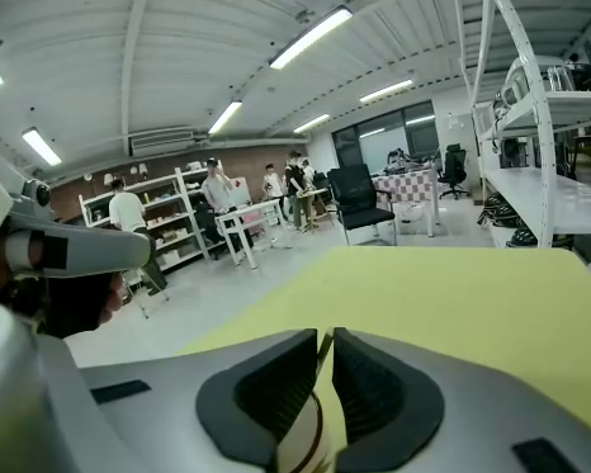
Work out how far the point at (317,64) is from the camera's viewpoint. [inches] 101.7 inches
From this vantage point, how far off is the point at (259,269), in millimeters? 2574 millimeters
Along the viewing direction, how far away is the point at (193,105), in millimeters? 2934 millimeters
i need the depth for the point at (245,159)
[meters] 5.015 meters
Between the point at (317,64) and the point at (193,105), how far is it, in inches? 90.3 inches
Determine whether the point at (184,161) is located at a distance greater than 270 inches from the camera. no
